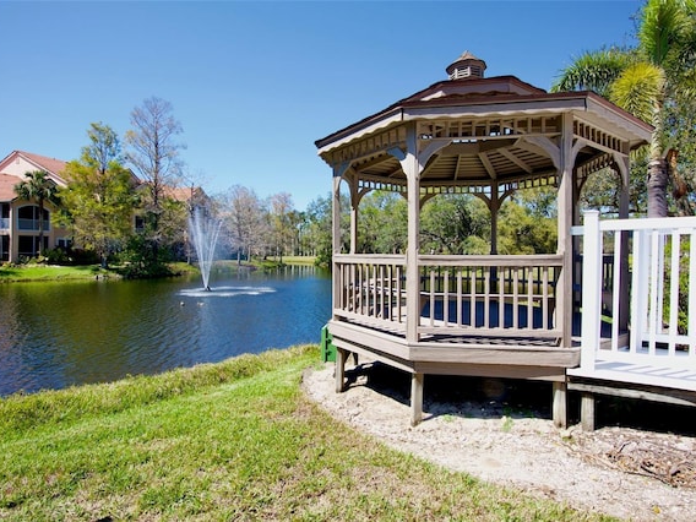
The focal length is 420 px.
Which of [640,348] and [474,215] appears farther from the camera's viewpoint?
[474,215]

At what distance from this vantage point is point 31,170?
126 ft

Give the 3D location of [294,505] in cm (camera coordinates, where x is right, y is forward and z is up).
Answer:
(-41, 328, -191)

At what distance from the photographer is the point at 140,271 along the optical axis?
111 ft

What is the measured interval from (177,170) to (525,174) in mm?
35547

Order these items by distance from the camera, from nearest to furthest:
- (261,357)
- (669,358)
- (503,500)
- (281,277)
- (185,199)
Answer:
1. (503,500)
2. (669,358)
3. (261,357)
4. (281,277)
5. (185,199)

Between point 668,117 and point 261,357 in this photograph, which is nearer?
point 261,357

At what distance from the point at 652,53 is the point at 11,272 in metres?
36.3

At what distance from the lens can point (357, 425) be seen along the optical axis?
16.1 feet

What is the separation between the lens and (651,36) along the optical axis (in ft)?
32.2

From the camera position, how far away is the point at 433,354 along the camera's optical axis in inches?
185

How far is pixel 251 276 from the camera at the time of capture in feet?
124

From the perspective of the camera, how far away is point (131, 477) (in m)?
3.77

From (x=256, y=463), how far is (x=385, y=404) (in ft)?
6.85

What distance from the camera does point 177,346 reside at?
13.0 metres

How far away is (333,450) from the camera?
13.7 ft

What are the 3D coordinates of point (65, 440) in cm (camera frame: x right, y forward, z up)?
(-329, 493, -209)

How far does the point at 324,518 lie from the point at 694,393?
137 inches

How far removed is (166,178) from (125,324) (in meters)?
24.5

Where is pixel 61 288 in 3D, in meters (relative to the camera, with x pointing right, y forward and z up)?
(-17.23, 25.53, -1.66)

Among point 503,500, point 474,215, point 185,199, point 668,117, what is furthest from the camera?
point 185,199

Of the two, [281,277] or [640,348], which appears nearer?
[640,348]

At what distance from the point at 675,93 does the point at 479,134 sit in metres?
8.95
